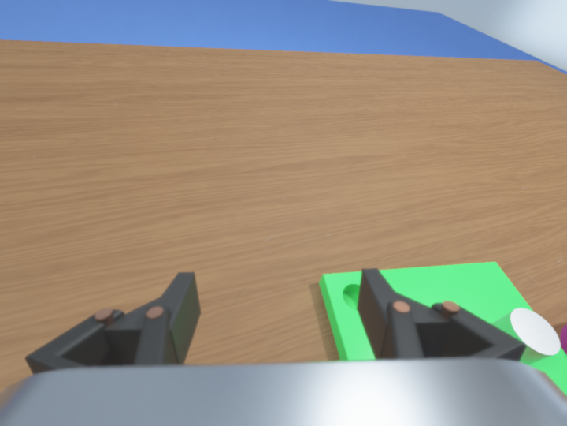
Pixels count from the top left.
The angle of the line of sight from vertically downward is 44 deg.
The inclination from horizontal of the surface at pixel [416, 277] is 0 deg.
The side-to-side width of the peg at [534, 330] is 3.3 cm.
